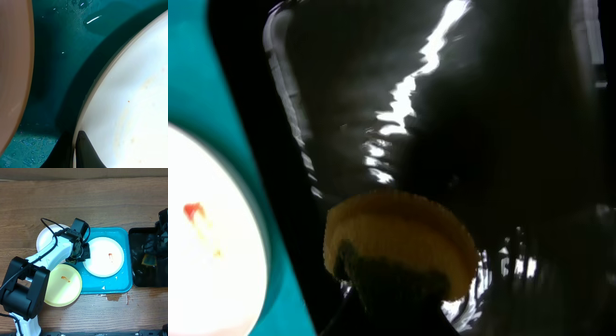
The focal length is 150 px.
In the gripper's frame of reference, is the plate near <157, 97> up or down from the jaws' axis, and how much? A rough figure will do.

2 centimetres up

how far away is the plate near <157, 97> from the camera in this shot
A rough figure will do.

Roughly 10 centimetres

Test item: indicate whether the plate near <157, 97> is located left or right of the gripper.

Right

